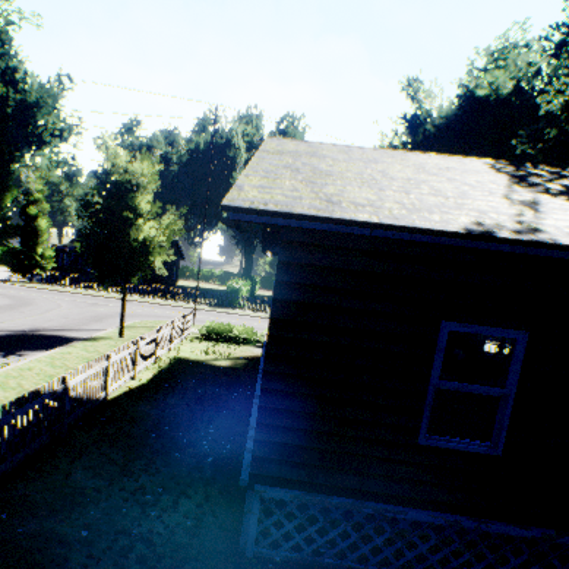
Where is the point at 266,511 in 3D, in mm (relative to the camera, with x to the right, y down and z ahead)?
(-291, 3737, 7318)

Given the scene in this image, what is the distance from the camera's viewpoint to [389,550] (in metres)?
6.13

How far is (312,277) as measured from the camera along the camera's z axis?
5.92 metres

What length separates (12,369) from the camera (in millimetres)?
12732

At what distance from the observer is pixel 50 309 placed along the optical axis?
25.8m

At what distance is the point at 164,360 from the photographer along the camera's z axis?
16891mm

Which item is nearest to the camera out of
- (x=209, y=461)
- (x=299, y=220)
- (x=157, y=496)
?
(x=299, y=220)

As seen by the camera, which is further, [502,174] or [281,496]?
[502,174]

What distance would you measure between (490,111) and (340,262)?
66273 mm

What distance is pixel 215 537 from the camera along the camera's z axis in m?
6.33

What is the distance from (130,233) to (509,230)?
16.9 metres

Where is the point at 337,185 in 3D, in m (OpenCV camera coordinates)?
(0.63, -1.22, 6.22)

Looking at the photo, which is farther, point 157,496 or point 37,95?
point 37,95

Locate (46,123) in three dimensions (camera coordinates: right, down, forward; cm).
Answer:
(-3510, -2333, 6862)

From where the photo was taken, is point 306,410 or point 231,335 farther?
point 231,335

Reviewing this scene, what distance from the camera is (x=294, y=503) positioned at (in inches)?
239

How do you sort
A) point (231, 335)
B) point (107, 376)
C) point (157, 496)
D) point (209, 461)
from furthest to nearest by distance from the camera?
point (231, 335) > point (107, 376) > point (209, 461) > point (157, 496)

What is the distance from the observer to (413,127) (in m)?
71.4

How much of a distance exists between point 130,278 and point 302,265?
15.2 metres

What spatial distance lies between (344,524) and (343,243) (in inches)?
147

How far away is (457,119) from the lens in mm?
73142

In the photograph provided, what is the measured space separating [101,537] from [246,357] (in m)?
14.1

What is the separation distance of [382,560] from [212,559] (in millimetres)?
2471
